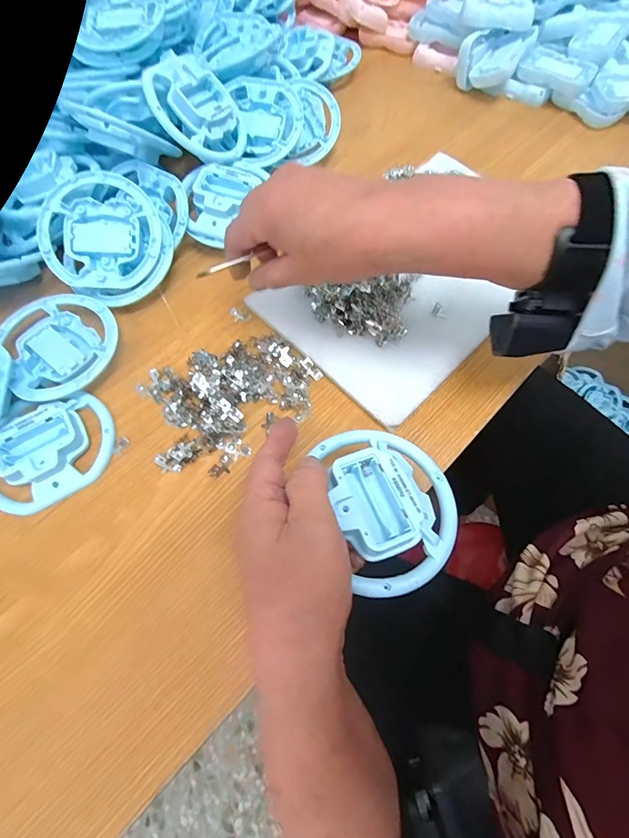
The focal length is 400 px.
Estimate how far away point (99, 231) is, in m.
0.35
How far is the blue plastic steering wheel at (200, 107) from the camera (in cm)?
39.3
